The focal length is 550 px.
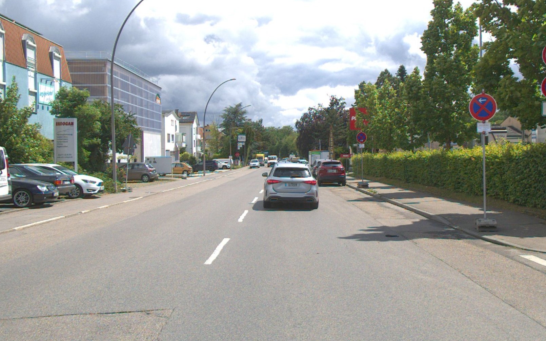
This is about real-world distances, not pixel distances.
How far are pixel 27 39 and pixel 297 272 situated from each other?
39220 millimetres

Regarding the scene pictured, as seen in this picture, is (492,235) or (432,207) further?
(432,207)

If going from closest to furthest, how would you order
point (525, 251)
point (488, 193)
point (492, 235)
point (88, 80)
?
point (525, 251), point (492, 235), point (488, 193), point (88, 80)

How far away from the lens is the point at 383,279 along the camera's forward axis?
23.8 feet

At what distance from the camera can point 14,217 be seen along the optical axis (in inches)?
665

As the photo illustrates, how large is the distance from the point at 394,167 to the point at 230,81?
1149 inches

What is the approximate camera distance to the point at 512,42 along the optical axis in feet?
42.9

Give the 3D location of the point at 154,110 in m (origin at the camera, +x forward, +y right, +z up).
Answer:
(80.22, -17.21, 8.38)

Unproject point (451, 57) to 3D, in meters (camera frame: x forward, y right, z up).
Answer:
(24.61, 8.17, 4.93)

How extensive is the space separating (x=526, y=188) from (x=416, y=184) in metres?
13.0

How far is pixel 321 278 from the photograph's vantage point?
7280 millimetres

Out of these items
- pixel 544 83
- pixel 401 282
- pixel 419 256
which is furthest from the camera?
pixel 544 83

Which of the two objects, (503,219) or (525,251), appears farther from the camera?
(503,219)

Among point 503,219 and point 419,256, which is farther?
point 503,219

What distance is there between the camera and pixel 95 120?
132ft

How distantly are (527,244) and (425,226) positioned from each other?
11.4 ft

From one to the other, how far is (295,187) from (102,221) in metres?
5.63

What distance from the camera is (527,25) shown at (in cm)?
1353

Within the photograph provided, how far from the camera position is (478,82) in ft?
49.8

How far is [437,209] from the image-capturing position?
16.2m

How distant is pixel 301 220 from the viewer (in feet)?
47.4

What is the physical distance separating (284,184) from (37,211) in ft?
27.5

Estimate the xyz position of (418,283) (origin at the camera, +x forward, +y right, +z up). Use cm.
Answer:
(679, 182, -135)
